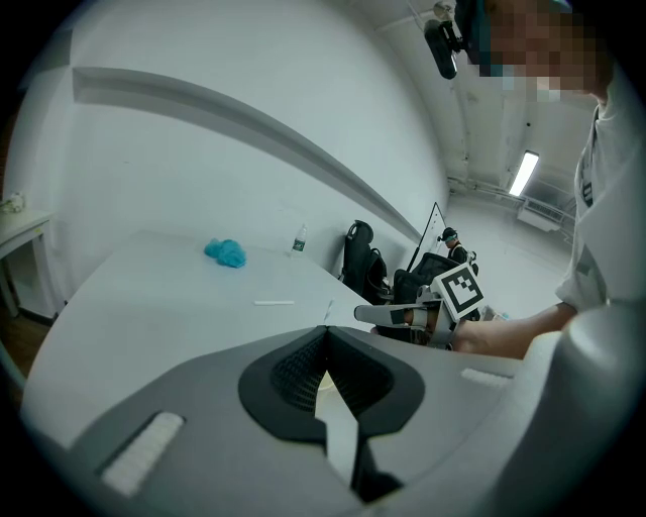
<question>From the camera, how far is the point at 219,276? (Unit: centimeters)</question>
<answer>46.1</answer>
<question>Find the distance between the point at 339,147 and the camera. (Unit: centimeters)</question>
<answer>95.4</answer>
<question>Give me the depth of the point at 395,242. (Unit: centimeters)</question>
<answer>232.4</answer>
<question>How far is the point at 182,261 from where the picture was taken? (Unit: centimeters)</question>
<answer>43.2</answer>
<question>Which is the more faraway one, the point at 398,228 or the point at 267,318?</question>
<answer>point at 398,228</answer>
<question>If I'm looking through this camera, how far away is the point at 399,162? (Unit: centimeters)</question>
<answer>144.5</answer>
